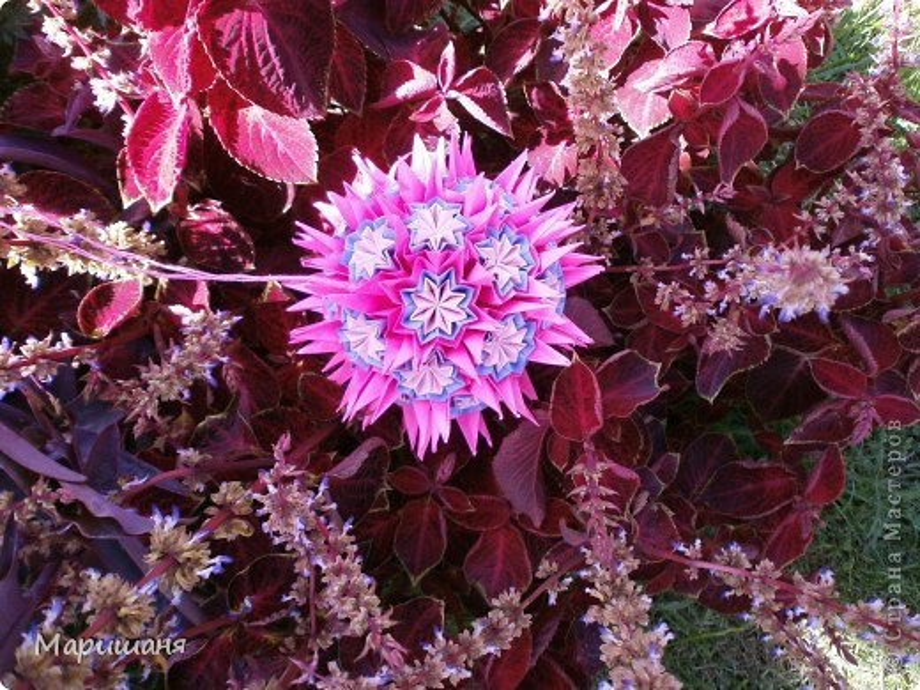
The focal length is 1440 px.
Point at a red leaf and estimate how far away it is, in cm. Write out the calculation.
Location: (158, 147)
Opposite edges: (154, 211), (161, 92)
Apparent span = sqrt((161 - 154)^2 + (211 - 92)^2) = 119 px
True span ≈ 5.9 cm
Depth = focal length * true span / apparent span = 1440 * 5.9 / 119 = 71.4 cm
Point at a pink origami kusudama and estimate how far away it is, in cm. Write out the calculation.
Location: (439, 291)
Opposite edges: (365, 425), (467, 138)
Apparent span = sqrt((467 - 365)^2 + (425 - 138)^2) = 305 px
True span ≈ 13.3 cm
Depth = focal length * true span / apparent span = 1440 * 13.3 / 305 = 62.8 cm
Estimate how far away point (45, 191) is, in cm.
75.9
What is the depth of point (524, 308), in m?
0.619
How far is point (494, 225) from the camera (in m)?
0.631
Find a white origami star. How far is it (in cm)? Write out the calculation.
Location: (437, 306)
Opposite edges: (406, 326), (467, 287)
Apparent span = sqrt((467 - 406)^2 + (326 - 287)^2) = 72 px
True span ≈ 3.1 cm
Depth = focal length * true span / apparent span = 1440 * 3.1 / 72 = 62.0 cm
